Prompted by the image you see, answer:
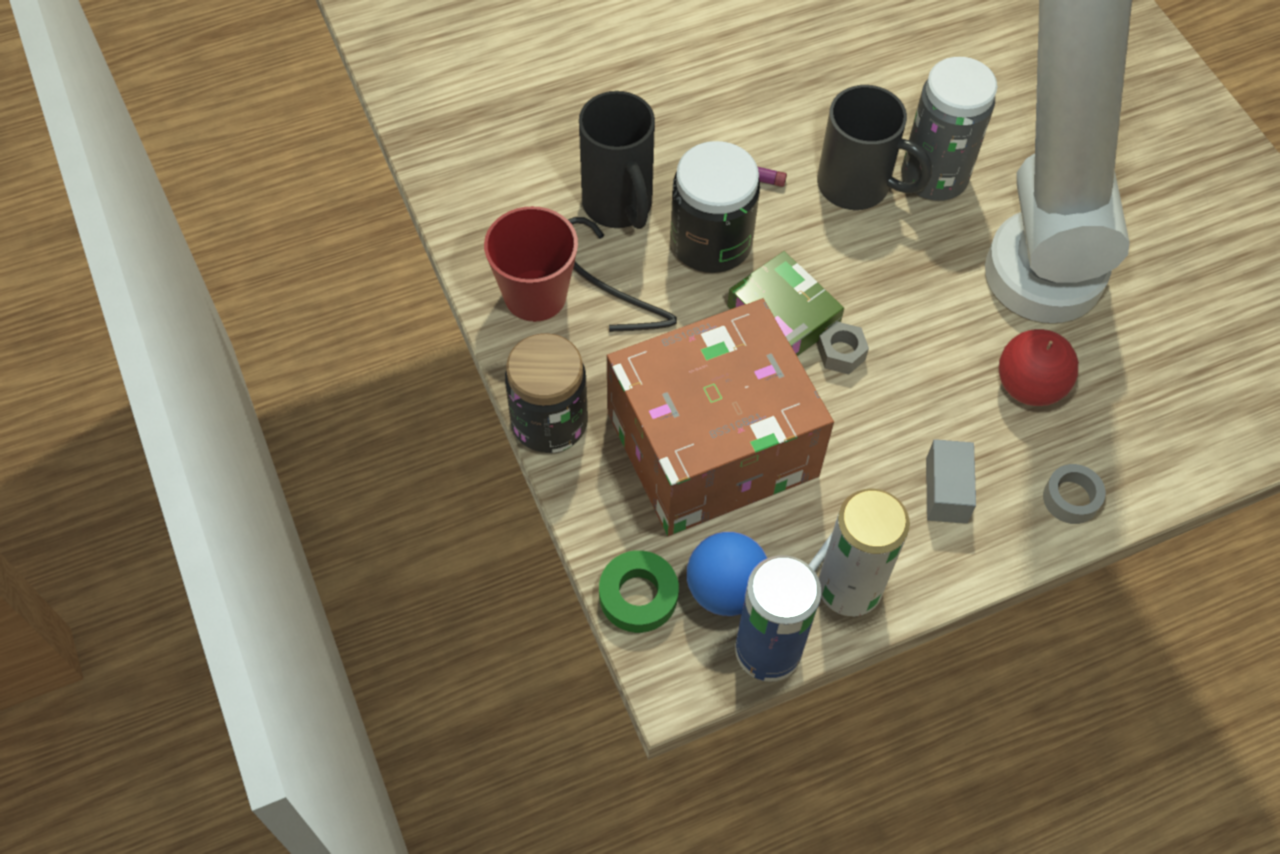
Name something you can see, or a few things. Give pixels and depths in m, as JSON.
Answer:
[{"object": "jar", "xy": [951, 125], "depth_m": 1.266}]

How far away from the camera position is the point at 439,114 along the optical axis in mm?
1409

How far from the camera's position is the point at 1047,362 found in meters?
1.21

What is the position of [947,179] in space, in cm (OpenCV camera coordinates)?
(28.6, -23.0, 132.9)

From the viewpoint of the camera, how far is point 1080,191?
1164 millimetres

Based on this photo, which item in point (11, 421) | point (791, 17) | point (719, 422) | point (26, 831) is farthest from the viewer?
point (11, 421)

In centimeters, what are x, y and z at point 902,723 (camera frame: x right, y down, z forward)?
(36.6, 41.3, 199.3)

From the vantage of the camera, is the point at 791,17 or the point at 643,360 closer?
the point at 643,360

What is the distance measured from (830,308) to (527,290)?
26.9 centimetres

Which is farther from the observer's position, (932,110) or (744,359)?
(932,110)

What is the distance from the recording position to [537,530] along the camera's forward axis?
6.986ft

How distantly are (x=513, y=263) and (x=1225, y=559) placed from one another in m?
1.33

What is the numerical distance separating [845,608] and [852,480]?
127 mm

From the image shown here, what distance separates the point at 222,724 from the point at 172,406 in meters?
1.10

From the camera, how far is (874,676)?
2026mm

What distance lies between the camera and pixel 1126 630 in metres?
2.06

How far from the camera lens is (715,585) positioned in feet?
3.64

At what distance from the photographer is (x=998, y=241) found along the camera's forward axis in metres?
1.30
